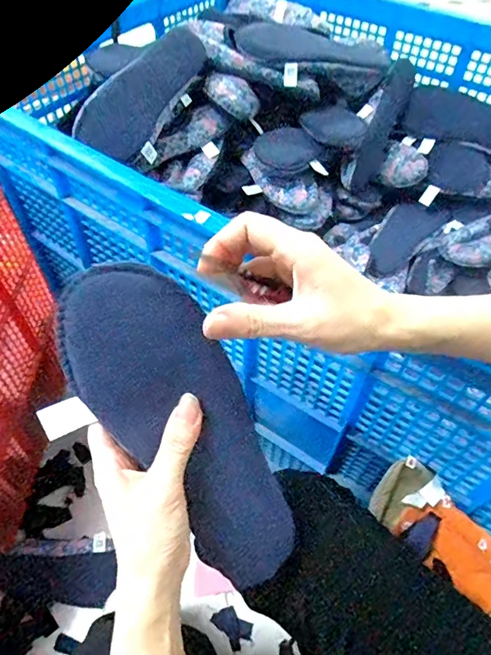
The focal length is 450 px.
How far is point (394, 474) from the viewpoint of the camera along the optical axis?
499 mm

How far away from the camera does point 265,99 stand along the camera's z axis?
2.713 ft

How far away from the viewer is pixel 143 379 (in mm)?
295

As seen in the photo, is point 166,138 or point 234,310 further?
point 166,138

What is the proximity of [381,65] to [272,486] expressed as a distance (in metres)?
0.822

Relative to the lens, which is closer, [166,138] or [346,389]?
[346,389]

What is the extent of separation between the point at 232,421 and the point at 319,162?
0.605m

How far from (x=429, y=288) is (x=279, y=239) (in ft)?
2.030

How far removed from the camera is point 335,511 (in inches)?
19.76

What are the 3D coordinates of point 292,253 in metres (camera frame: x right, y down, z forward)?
(0.028, -0.044, 0.270)

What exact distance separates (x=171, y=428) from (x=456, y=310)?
20.8 cm

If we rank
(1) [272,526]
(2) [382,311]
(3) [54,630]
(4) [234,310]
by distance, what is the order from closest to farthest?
(4) [234,310] → (2) [382,311] → (1) [272,526] → (3) [54,630]

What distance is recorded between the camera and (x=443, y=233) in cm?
87.7

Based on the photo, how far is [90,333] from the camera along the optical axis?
0.906ft

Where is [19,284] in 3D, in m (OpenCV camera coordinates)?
(-0.412, -0.078, 0.826)

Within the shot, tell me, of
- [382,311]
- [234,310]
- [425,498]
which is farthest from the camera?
[425,498]

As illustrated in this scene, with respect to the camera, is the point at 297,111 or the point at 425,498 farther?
the point at 297,111

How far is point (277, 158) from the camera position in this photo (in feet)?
2.644

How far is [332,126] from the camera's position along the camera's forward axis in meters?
0.835

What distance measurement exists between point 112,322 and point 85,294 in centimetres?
2.3

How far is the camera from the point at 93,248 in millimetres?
644

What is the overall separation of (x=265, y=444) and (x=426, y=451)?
0.913ft

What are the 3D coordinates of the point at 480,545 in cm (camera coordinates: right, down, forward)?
(25.0, 23.2, 48.3)
